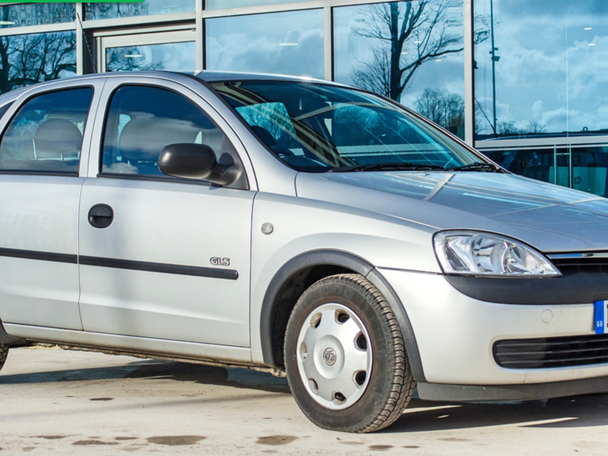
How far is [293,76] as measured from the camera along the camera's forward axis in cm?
586

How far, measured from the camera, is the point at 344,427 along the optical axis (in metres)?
4.57

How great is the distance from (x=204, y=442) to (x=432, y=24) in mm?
6159

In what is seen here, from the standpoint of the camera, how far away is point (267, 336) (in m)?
4.89

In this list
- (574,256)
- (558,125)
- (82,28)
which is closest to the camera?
(574,256)

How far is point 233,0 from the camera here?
35.1ft

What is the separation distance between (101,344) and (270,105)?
1.51 meters

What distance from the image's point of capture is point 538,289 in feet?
14.0

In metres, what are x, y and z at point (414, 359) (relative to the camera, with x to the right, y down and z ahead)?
(0.44, 0.53, 4.35)

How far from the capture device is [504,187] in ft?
16.7

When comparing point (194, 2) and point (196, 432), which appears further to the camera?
point (194, 2)

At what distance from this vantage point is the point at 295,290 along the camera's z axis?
4.90m

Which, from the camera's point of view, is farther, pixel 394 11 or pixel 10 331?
pixel 394 11

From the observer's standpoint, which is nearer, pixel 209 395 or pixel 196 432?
pixel 196 432

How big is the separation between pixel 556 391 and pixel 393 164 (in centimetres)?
140

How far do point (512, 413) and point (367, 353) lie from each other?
109cm

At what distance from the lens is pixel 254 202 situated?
4.93m

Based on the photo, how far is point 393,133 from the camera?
229 inches

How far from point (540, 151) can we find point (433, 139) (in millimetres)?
3696

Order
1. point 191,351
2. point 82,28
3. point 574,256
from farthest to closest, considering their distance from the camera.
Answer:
1. point 82,28
2. point 191,351
3. point 574,256

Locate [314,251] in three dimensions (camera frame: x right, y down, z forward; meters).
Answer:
(0.04, 0.10, 4.67)

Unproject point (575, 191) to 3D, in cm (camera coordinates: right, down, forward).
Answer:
(135, -18, 537)

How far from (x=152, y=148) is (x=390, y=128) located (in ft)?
4.26
